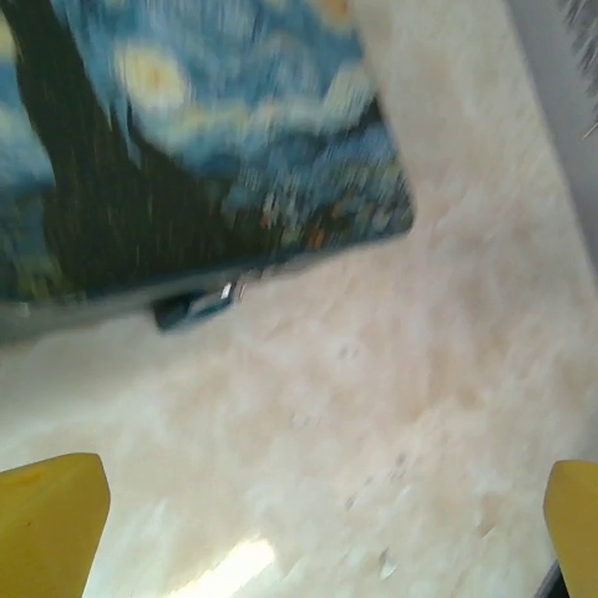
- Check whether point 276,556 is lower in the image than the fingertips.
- Yes.
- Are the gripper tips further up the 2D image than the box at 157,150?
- No.
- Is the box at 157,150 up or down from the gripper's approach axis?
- Move the gripper up.
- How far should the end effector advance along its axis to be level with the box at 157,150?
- 7.5 centimeters in the pointing direction.
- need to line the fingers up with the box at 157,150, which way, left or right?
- The answer is left.
